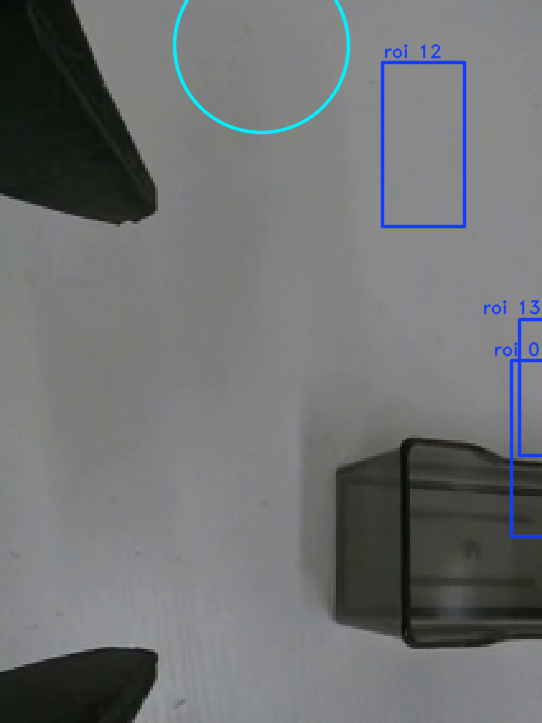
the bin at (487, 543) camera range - 360 mm.
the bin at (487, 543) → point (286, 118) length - 233 mm.
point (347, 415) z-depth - 348 mm.
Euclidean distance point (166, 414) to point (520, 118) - 274 mm.
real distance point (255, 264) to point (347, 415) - 84 mm.
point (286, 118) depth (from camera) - 375 mm.
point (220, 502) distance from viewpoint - 313 mm.
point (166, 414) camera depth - 313 mm.
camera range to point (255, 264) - 348 mm.
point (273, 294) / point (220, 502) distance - 102 mm.
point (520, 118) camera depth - 438 mm.
